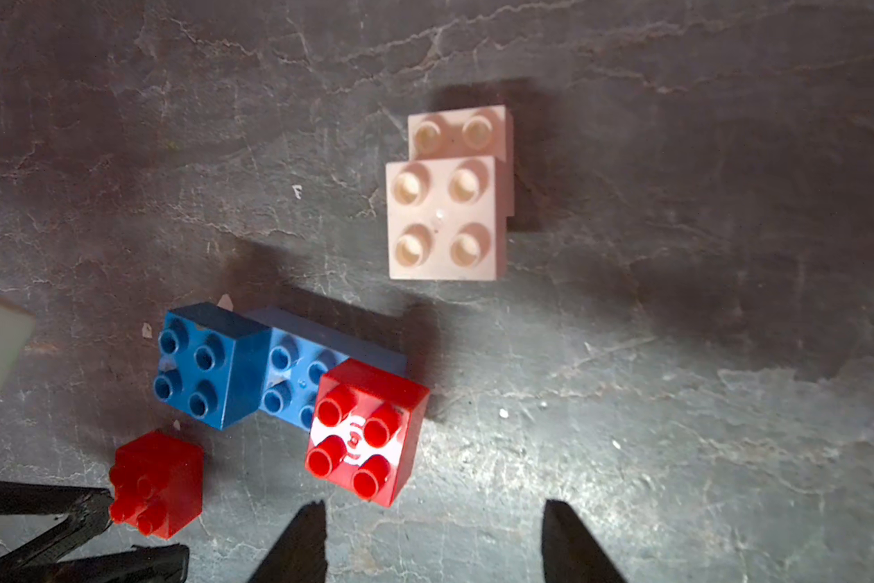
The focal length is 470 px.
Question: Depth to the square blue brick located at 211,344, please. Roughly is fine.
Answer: 160 millimetres.

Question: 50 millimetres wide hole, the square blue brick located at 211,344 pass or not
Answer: Yes.

